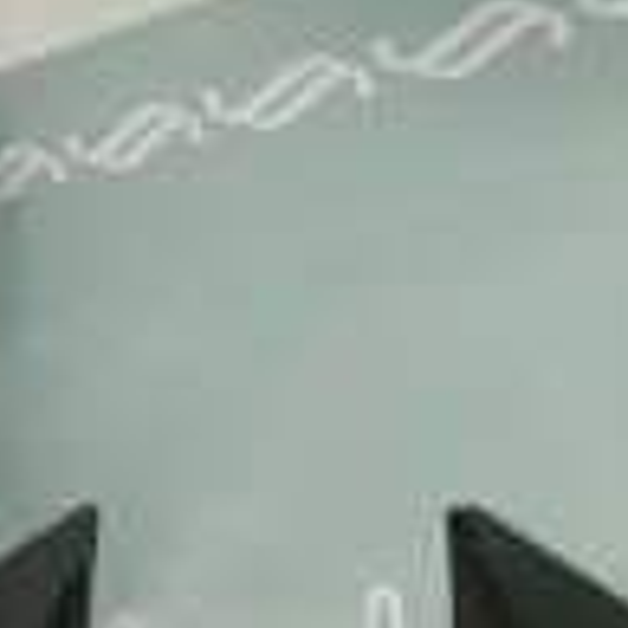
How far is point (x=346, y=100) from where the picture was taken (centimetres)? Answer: The camera is 25.5 cm from point (x=346, y=100).
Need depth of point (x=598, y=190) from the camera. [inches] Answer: Roughly 9.3 in from the viewpoint.
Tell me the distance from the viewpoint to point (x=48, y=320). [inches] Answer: 12.1 in from the camera.
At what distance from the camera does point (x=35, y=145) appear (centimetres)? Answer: Point (x=35, y=145) sits about 29.4 cm away.
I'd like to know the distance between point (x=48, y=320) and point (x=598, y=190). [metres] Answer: Somewhere around 0.125 m.
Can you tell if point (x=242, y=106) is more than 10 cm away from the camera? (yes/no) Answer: yes
